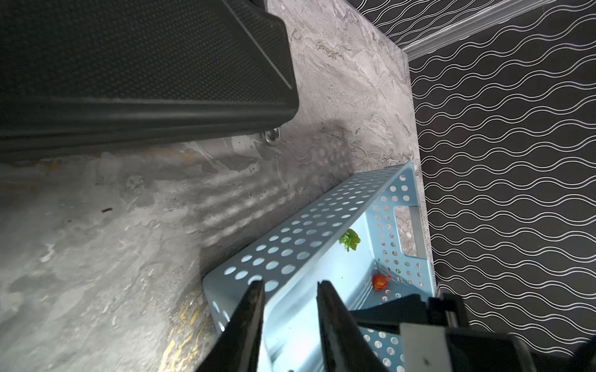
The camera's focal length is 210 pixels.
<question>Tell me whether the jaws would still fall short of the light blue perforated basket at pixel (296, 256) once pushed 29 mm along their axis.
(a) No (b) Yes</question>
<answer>b</answer>
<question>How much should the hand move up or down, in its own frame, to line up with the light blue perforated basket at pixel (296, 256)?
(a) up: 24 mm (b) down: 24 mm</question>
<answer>b</answer>
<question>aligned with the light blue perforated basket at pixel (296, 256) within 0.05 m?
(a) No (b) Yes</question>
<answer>b</answer>
